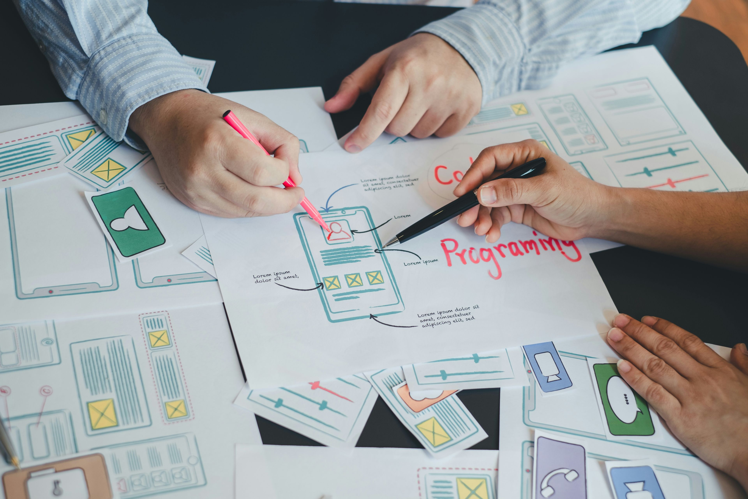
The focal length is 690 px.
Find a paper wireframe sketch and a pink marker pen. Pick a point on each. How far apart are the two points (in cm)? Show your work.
Paper wireframe sketch: at (392, 274), depth ≈ 52.8 cm
Pink marker pen: at (288, 181), depth ≈ 54.0 cm
Offset across the image ≈ 10.8 cm
Depth offset = 54.0 − 52.8 = 1.2 cm
Total distance = √(offset across the image² + depth offset²) = √(10.8² + 1.2²) = 10.9 cm
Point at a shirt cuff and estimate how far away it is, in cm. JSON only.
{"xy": [132, 81], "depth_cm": 55.5}
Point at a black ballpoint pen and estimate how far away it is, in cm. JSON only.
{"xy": [463, 204], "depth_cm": 54.8}
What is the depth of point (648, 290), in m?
0.562
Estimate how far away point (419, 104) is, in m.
0.607
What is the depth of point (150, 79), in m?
0.556
